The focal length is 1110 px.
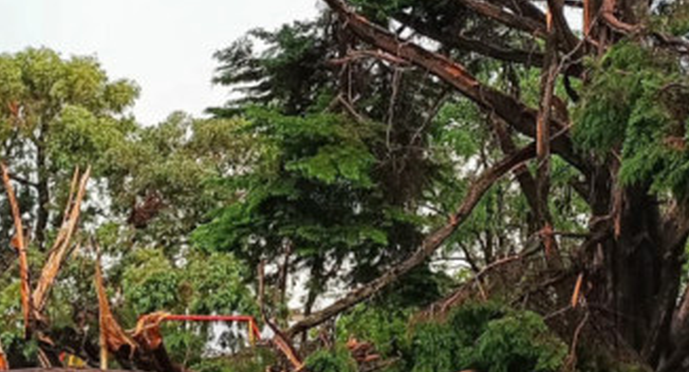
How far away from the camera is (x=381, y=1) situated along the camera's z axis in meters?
12.0

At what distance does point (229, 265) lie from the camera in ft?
68.7

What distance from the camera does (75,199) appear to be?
7.55 m

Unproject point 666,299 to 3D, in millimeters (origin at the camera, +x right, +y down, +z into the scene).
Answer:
(3685, 1279, 12979)

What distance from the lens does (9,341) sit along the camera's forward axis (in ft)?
27.6

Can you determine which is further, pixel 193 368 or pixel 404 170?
pixel 404 170

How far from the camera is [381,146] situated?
12.9 metres

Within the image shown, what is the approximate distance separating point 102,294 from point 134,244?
19.1 m

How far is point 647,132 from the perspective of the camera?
7.58 meters

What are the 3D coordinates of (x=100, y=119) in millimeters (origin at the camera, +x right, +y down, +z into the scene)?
(-6381, -1744, 28939)

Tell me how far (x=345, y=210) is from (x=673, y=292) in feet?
12.7

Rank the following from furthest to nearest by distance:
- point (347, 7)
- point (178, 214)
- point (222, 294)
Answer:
1. point (178, 214)
2. point (222, 294)
3. point (347, 7)

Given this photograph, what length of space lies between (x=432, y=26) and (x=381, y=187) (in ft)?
6.43

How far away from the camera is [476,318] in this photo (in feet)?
29.8

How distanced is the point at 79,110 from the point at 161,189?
10.7 ft

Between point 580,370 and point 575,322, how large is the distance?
0.63 metres

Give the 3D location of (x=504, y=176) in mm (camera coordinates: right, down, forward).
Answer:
(1841, -118, 12938)

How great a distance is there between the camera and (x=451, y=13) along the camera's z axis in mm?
12912

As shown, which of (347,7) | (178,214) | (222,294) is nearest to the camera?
(347,7)

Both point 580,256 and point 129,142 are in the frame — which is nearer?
point 580,256

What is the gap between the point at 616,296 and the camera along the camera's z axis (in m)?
12.5

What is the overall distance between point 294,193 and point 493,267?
231cm

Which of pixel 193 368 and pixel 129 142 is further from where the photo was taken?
pixel 129 142
